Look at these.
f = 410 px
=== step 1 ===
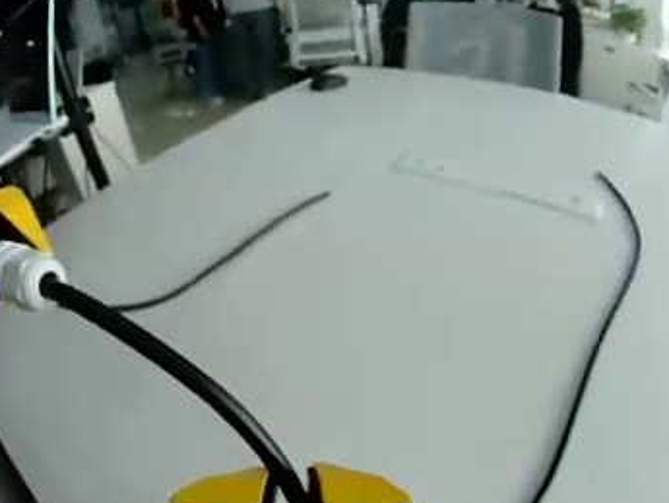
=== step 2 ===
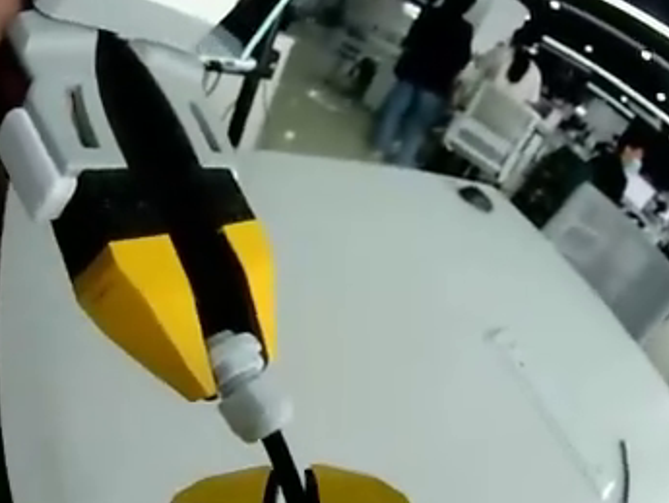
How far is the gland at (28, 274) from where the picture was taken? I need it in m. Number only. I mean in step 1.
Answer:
0.102
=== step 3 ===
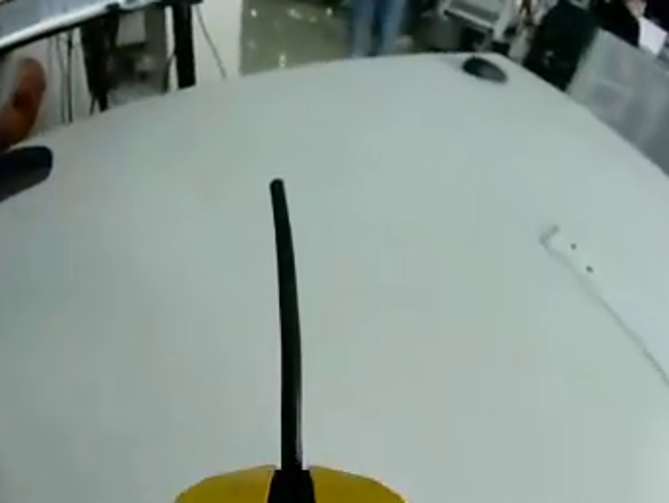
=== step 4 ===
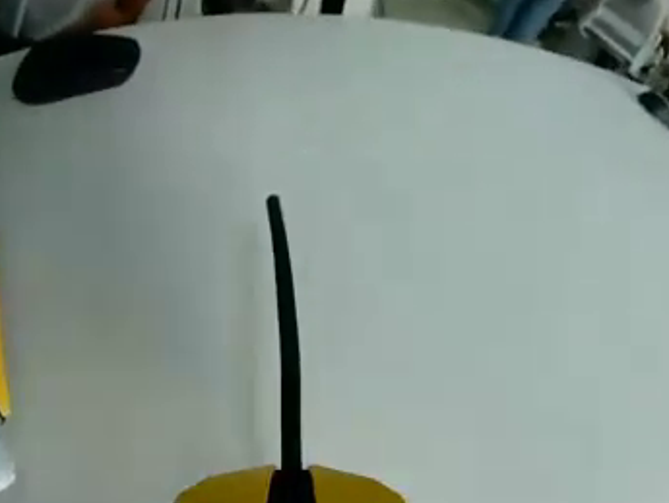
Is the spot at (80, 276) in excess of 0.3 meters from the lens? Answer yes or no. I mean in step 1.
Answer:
yes
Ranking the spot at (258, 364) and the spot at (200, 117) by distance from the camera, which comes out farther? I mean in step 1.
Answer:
spot at (200, 117)
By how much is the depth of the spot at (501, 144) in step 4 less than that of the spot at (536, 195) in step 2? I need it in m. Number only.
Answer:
2.258
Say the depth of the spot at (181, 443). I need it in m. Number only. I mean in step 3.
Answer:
0.217
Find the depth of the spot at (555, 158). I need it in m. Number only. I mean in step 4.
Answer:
0.314
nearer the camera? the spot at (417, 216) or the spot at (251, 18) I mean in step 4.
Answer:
spot at (417, 216)
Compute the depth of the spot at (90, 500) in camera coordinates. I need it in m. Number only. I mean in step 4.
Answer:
0.111
